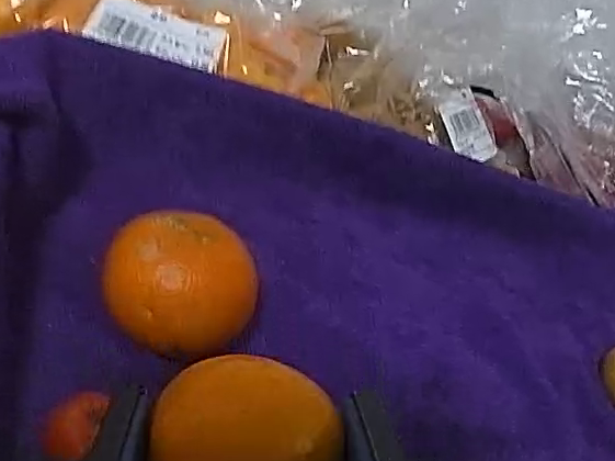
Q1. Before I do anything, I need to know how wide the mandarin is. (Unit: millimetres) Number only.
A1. 41

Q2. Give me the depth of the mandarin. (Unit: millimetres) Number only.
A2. 167

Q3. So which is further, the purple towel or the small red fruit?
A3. purple towel

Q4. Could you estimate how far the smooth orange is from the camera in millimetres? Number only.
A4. 107

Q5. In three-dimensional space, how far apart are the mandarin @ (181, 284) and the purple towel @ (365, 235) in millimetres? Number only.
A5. 116

